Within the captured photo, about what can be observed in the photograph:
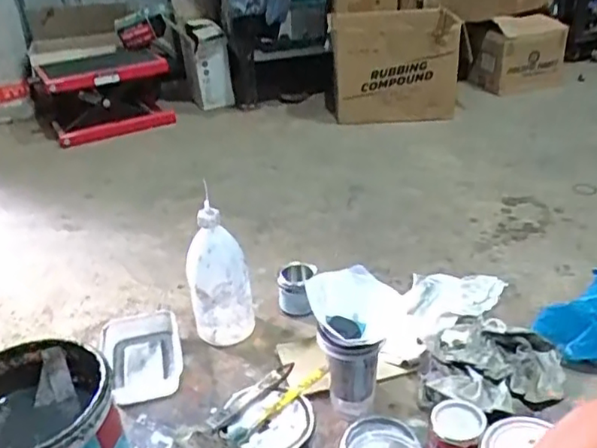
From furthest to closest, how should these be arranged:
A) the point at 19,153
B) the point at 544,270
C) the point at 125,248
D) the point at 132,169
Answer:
the point at 19,153, the point at 132,169, the point at 125,248, the point at 544,270

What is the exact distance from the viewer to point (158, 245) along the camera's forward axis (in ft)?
4.110

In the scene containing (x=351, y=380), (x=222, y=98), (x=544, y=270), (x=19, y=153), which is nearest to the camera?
(x=351, y=380)

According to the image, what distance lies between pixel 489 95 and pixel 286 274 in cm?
120.7

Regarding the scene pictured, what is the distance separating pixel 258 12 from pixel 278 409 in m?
1.385

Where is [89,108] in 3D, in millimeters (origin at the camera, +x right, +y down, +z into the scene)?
(-636, -350, 1800)

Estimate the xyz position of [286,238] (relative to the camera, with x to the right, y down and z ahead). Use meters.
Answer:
(-0.025, 0.030, 1.197)

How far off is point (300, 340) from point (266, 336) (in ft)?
0.219

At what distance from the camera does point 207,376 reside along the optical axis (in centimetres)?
91.2

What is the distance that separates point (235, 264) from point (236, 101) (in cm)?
132.5

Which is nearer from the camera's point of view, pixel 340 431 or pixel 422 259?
pixel 340 431

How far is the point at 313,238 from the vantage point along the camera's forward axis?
1197mm

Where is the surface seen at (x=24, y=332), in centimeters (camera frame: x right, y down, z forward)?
(-46.9, 18.6, 101.5)

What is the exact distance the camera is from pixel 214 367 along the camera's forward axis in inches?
36.66

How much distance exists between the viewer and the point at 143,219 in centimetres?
131.1

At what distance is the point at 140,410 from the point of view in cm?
85.4

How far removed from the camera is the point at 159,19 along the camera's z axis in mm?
1883

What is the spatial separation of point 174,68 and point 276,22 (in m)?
0.414

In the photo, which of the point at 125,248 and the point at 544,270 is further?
the point at 125,248

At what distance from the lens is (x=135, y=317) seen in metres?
1.004

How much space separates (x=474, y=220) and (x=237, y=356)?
60.2 centimetres

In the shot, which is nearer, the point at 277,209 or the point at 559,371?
the point at 559,371

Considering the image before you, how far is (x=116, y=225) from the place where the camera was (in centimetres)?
130.8
